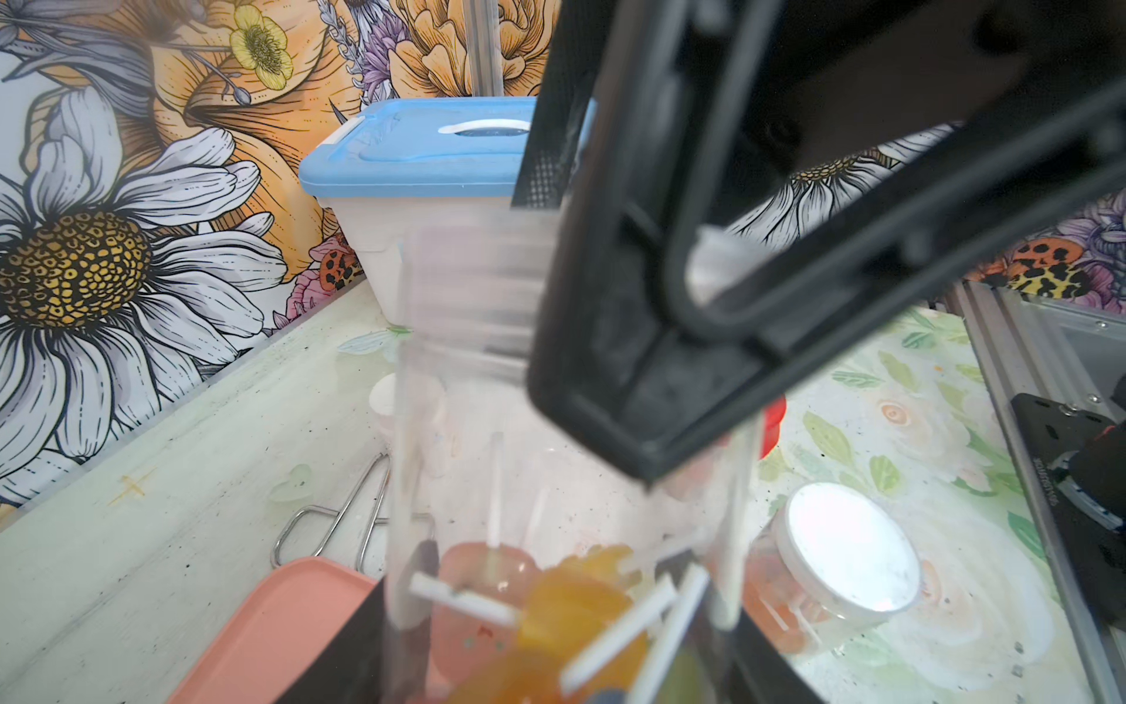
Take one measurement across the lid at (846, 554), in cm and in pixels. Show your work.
Physical span ≈ 5.3 cm
Edges: (809, 592), (887, 514)
Apparent span = √((887 - 809)² + (592 - 514)²) = 110 px
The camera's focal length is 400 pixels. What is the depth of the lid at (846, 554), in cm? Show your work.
Distance = focal length · physical span / apparent span = 400 · 5.3 / 110 = 19.3 cm
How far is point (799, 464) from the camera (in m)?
0.344
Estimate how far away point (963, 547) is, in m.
0.294
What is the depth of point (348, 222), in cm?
38.0
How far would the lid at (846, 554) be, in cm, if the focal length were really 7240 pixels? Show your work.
Distance = focal length · physical span / apparent span = 7240 · 5.3 / 110 = 348.8 cm
